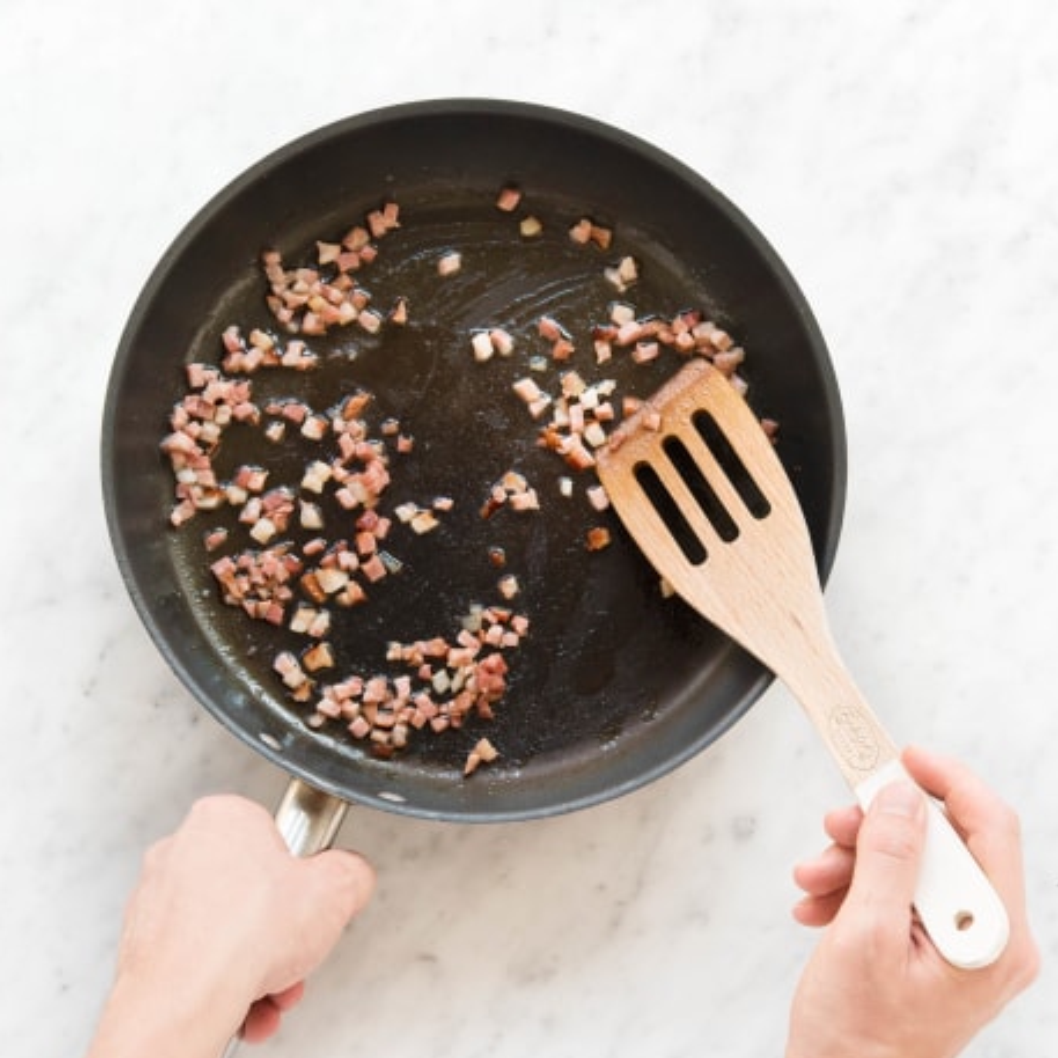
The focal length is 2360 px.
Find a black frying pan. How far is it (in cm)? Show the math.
Location: (464, 434)
Edge pixels: (443, 107), (491, 816)
Apparent size = √((491 − 443)² + (816 − 107)²) = 711 px
Physical size ≈ 28.4 cm
Distance from the camera = focal length × physical size / apparent size = 2360 × 28.4 / 711 = 94.3 cm
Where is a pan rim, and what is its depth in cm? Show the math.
Location: (531, 119)
Edge pixels: (329, 792), (593, 119)
Apparent size = √((593 − 329)² + (792 − 119)²) = 723 px
Physical size ≈ 27.9 cm
Distance from the camera = focal length × physical size / apparent size = 2360 × 27.9 / 723 = 91.1 cm
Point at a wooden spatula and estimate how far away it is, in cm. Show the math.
Location: (774, 607)
Edge pixels: (649, 403), (992, 959)
Apparent size = √((992 − 649)² + (959 − 403)²) = 653 px
Physical size ≈ 25.3 cm
Distance from the camera = focal length × physical size / apparent size = 2360 × 25.3 / 653 = 91.4 cm
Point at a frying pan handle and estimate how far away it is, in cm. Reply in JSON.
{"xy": [304, 836], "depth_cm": 91.2}
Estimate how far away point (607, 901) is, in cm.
96.4
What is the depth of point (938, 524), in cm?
97.0
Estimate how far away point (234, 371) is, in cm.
95.1
